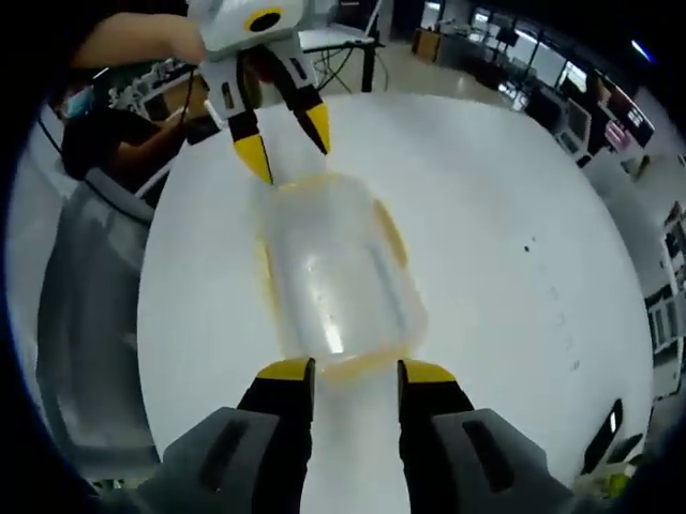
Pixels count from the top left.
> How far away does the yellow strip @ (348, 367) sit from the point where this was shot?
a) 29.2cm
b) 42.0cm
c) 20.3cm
c) 20.3cm
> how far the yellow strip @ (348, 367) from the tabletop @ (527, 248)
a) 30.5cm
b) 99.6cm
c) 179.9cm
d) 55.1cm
a) 30.5cm
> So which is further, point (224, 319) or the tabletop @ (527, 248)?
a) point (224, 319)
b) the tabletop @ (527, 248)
b) the tabletop @ (527, 248)
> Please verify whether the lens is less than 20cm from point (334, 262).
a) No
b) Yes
a) No
